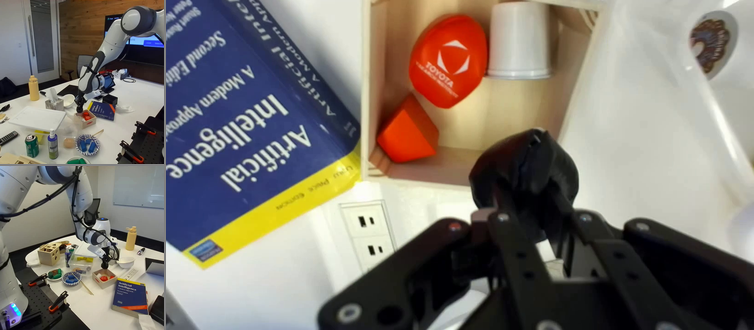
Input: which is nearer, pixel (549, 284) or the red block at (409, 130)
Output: pixel (549, 284)
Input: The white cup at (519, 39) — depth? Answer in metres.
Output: ~0.211 metres
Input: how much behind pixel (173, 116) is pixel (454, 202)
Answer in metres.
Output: ~0.090 metres
